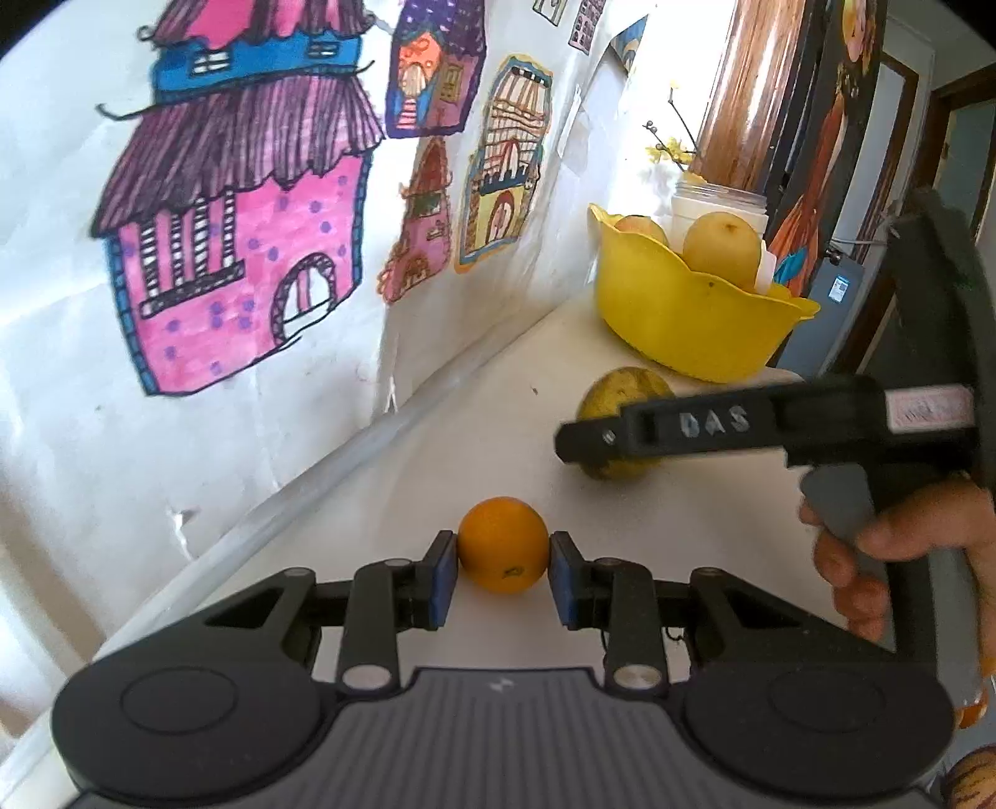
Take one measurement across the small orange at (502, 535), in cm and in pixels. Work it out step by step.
True size ~ 3.2 cm
Opposite edges: (502, 496), (502, 593)
Size in the image = 593 - 496 = 97 px
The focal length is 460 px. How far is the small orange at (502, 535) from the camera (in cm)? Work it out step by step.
Depth = focal length * true size / size in the image = 460 * 3.2 / 97 = 15.2 cm
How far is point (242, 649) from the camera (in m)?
0.060
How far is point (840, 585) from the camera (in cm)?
13.6
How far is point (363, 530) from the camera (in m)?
0.167
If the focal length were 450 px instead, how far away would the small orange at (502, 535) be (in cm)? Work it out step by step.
Depth = focal length * true size / size in the image = 450 * 3.2 / 97 = 14.8 cm
